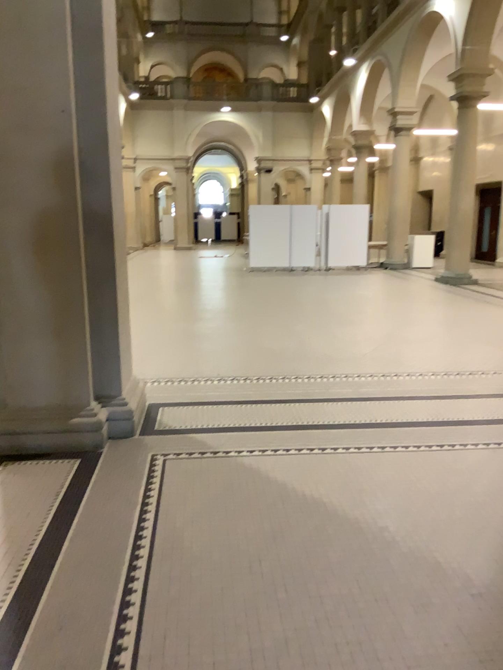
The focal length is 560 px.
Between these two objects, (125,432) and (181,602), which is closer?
(181,602)

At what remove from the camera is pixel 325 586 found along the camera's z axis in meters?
2.31

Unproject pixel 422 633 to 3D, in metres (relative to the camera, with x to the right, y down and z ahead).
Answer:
(0.63, 1.13, 2.05)

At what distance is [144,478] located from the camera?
328cm

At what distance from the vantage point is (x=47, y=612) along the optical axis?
2146 millimetres

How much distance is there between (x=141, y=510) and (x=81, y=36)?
2875 millimetres

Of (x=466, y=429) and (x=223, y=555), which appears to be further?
(x=466, y=429)

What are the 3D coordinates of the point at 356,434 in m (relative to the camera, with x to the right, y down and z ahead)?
(0.76, 0.76, 3.97)

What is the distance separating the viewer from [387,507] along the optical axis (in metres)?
2.96

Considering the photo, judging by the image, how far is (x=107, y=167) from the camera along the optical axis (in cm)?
366

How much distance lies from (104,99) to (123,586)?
2889 millimetres

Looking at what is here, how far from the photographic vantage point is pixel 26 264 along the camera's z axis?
3535 mm

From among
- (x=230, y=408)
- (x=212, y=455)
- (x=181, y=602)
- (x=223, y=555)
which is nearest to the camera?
(x=181, y=602)

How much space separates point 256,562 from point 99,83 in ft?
9.87

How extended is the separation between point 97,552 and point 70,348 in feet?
5.01

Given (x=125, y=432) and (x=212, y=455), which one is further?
(x=125, y=432)

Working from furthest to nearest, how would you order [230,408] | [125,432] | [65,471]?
[230,408]
[125,432]
[65,471]

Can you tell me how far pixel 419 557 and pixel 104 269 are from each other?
2591 millimetres

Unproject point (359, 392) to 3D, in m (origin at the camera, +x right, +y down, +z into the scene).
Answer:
(0.94, 0.57, 4.84)

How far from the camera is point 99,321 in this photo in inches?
152

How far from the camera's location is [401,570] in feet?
7.93

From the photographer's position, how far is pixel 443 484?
10.6 feet

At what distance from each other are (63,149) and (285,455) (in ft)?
7.85
